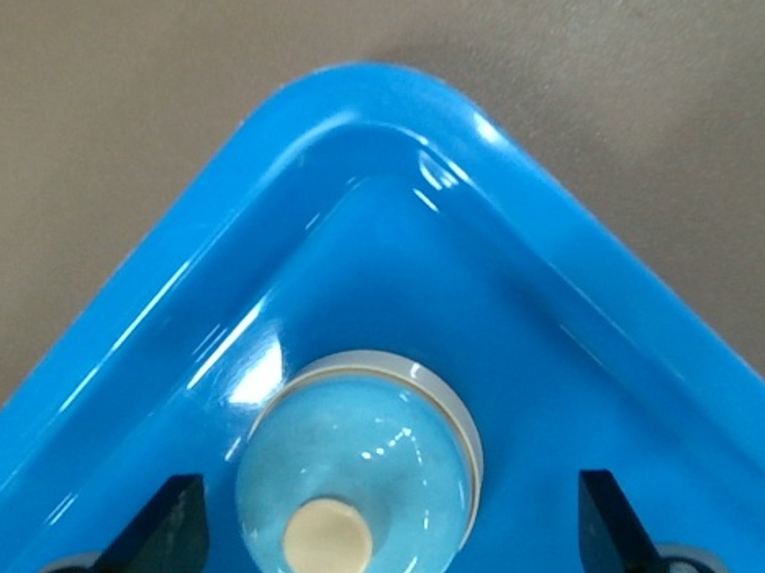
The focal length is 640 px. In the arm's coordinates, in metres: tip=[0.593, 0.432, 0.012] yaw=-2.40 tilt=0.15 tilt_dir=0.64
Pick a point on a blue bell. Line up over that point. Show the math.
Blue bell: at (357, 485)
Spot straight below the gripper: (390, 483)
Offset right in the picture: about -0.003 m
Offset up in the picture: about 0.010 m
Picture right, in the arm's axes = (cos(yaw), sin(yaw)) = (cos(-2.40), sin(-2.40)) = (-0.737, -0.675)
Picture up, in the arm's axes = (-sin(yaw), cos(yaw)) = (0.675, -0.737)
Move = offset right * picture right + offset up * picture up = -0.003 * (-0.737, -0.675) + 0.010 * (0.675, -0.737) = (0.009, -0.005) m
Goal = tip + move = (0.593, 0.432) + (0.009, -0.005) = (0.602, 0.427) m
Distance to move = sqrt(0.009^2 + (-0.005)^2) = 0.010 m
Lined up before the move (within 0.02 m)? 0.010 < 0.02, so yes
